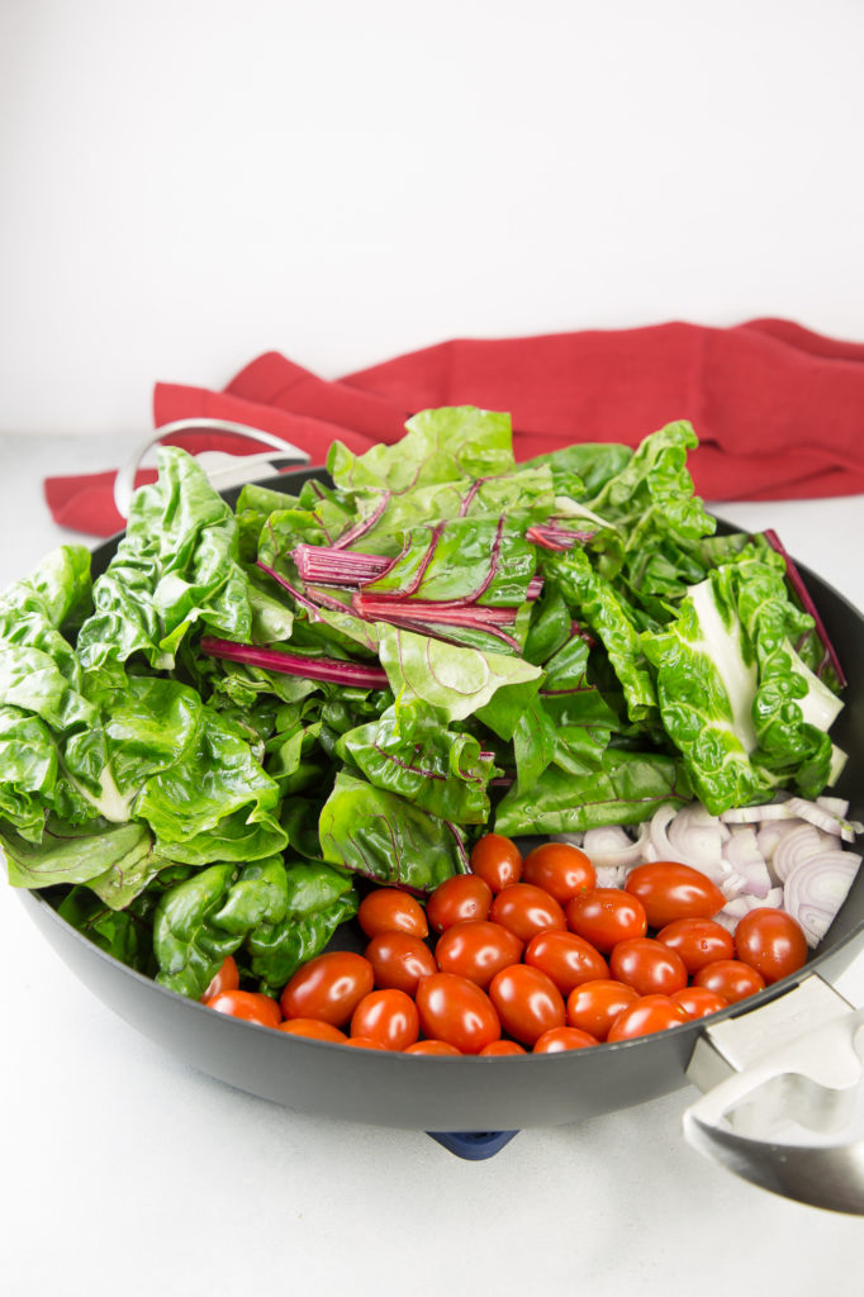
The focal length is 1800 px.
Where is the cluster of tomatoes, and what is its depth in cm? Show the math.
Position in the image: (526, 959)
Opposite edges: (209, 994), (801, 932)
Size in the image = √((801 - 209)² + (994 - 932)²) = 595 px
Real size ≈ 19.5 cm
Depth = focal length · real size / size in the image = 1800 · 19.5 / 595 = 59.0 cm
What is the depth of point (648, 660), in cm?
65.6
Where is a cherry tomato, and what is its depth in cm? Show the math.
Position in the image: (673, 893)
Opposite edges: (626, 882), (724, 903)
Size in the image = √((724 - 626)² + (903 - 882)²) = 100 px
Real size ≈ 3.5 cm
Depth = focal length · real size / size in the image = 1800 · 3.5 / 100 = 63.0 cm
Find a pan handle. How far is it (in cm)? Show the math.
Position in the image: (203, 426)
Opposite edges: (117, 470), (304, 451)
Size in the image = √((304 - 117)² + (470 - 451)²) = 188 px
Real size ≈ 8.2 cm
Depth = focal length · real size / size in the image = 1800 · 8.2 / 188 = 78.5 cm
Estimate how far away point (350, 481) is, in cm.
71.0
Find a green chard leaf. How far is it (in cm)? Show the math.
Position in the image: (744, 689)
Opposite edges: (717, 570), (764, 798)
Size in the image = √((764 - 717)² + (798 - 570)²) = 233 px
Real size ≈ 8.6 cm
Depth = focal length · real size / size in the image = 1800 · 8.6 / 233 = 66.4 cm
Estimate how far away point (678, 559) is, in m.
0.71
